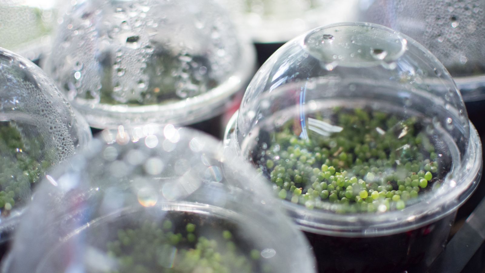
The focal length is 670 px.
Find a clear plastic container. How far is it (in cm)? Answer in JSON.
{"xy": [360, 145], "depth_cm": 27.5}
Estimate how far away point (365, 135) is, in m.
0.282
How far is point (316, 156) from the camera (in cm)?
26.8
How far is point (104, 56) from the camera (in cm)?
30.1
